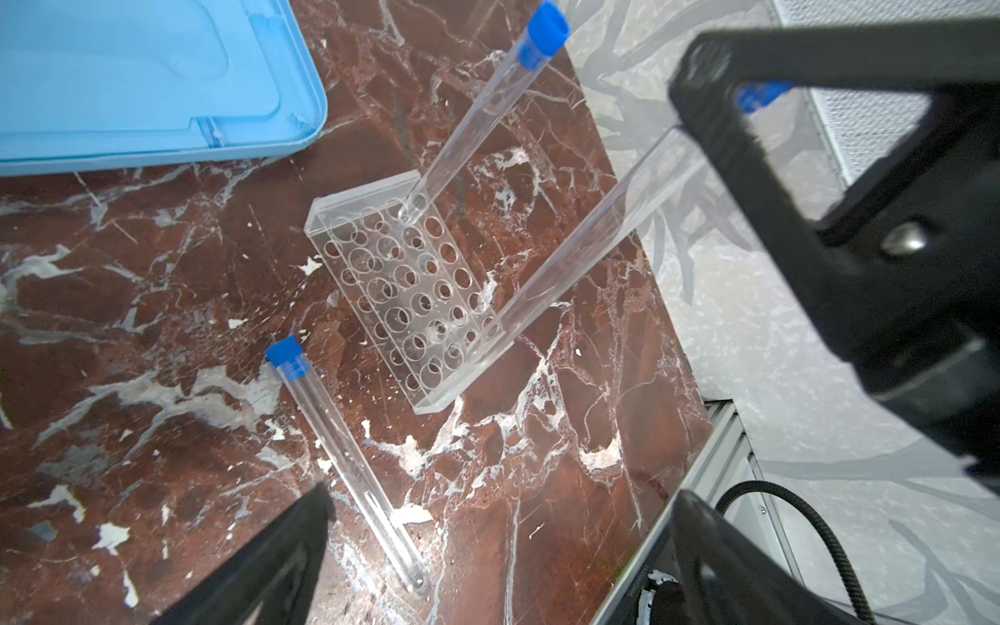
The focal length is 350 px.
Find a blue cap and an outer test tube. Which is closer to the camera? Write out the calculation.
Blue cap: at (547, 27), depth ≈ 13.7 cm
Outer test tube: at (286, 357), depth ≈ 18.8 cm
Compare the depths: 13.7 < 18.8
Closer: blue cap
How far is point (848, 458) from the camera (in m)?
0.439
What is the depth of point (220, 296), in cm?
18.8
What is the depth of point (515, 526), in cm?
26.0
